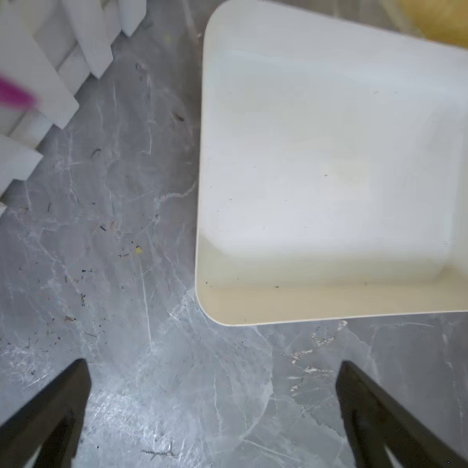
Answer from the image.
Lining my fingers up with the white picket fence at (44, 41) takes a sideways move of 0.07 m to the left.
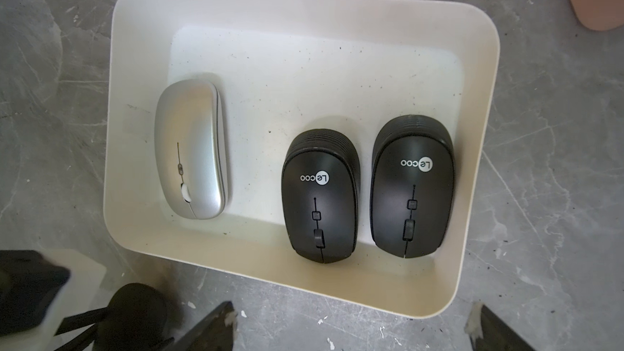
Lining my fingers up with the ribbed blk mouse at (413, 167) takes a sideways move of 0.04 m to the right.
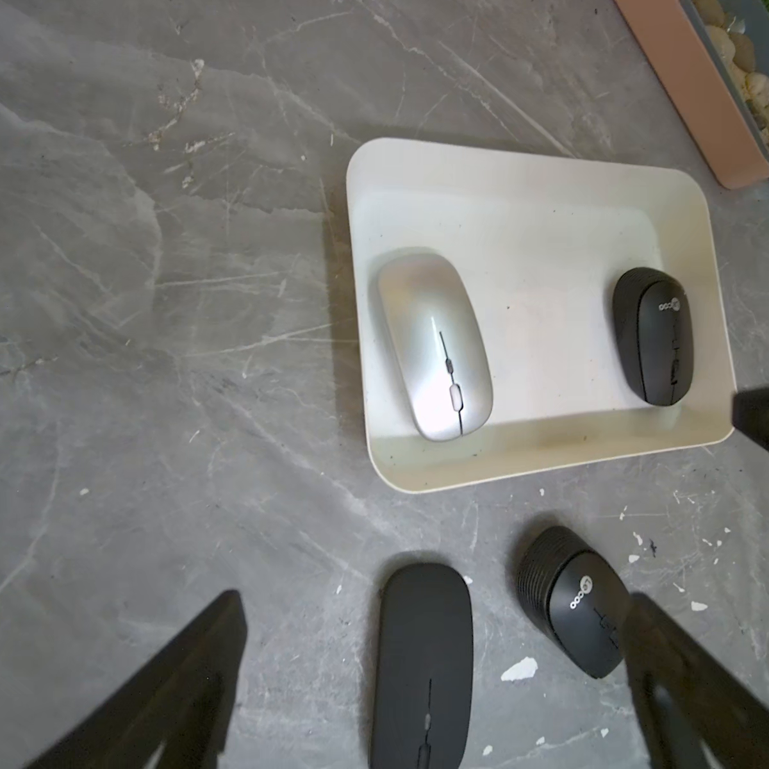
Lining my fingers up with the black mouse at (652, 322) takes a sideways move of 0.17 m to the right.
